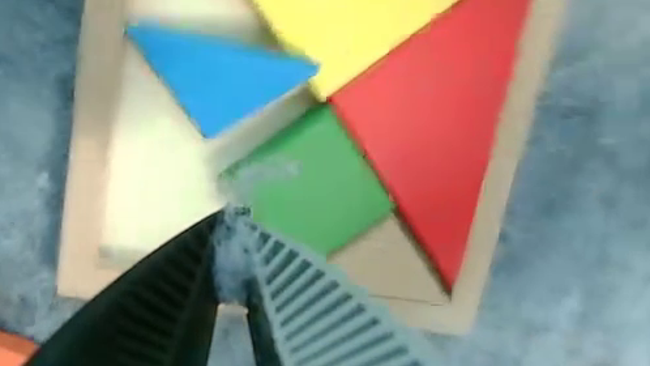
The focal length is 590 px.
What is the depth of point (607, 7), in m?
0.16
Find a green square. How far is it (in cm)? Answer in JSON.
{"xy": [308, 184], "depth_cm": 15.8}
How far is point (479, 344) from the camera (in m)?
0.18
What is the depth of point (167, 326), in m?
0.10
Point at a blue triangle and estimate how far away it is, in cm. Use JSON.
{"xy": [221, 79], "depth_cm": 14.7}
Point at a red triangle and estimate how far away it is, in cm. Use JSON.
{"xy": [422, 111], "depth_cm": 15.7}
